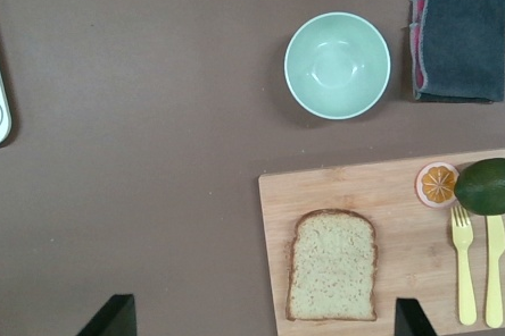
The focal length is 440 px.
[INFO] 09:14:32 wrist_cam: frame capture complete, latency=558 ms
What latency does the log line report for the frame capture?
The reported latency is 558 ms.
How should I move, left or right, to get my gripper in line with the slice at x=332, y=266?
right
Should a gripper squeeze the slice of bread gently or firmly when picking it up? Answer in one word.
Gently
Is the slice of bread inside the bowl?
No, it isn't.
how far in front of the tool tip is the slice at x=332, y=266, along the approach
38.3 centimeters
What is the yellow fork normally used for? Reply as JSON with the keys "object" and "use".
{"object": "yellow fork", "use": "picking up and eating food"}
